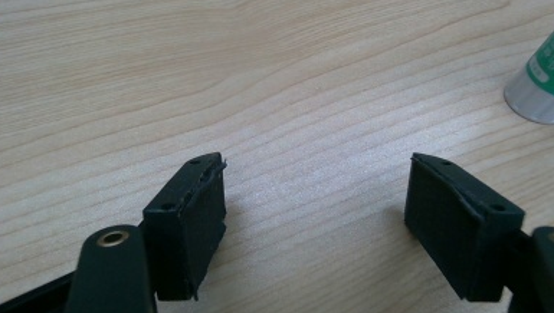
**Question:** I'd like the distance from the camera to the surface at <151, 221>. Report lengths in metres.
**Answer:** 0.064

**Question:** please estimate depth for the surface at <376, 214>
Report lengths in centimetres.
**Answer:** 10.6

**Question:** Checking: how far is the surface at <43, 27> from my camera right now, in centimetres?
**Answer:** 16.0

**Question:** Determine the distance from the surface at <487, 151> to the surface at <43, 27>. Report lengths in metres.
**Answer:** 0.213

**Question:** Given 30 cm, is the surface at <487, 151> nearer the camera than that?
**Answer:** yes

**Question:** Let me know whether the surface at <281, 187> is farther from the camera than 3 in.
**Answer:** yes

